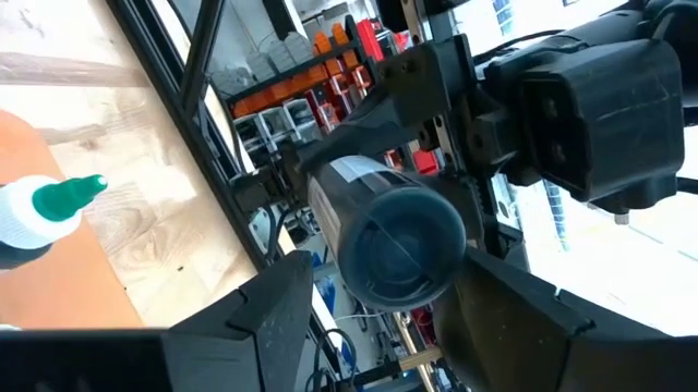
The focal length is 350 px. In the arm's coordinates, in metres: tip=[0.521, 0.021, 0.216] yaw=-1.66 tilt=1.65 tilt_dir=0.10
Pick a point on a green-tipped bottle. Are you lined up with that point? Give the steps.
Green-tipped bottle: pixel (49, 207)
Where the gripper would land, going straight down: below the picture
Offset right in the picture ≈ -0.063 m
Offset up in the picture ≈ 0.027 m
Picture right, in the arm's axes = (cos(yaw), sin(yaw)) = (cos(-1.66), sin(-1.66)) = (-0.089, -0.996)
Picture up, in the arm's axes = (-sin(yaw), cos(yaw)) = (0.996, -0.089)
Move = offset right * picture right + offset up * picture up = -0.063 * (-0.089, -0.996) + 0.027 * (0.996, -0.089) = (0.032, 0.060) m
Goal = tip + move = (0.521, 0.021) + (0.032, 0.060) = (0.553, 0.081) m
Length of the move = sqrt(0.032^2 + 0.060^2) = 0.068 m
Lined up (within 0.02 m)? 0.068 >= 0.02, so no
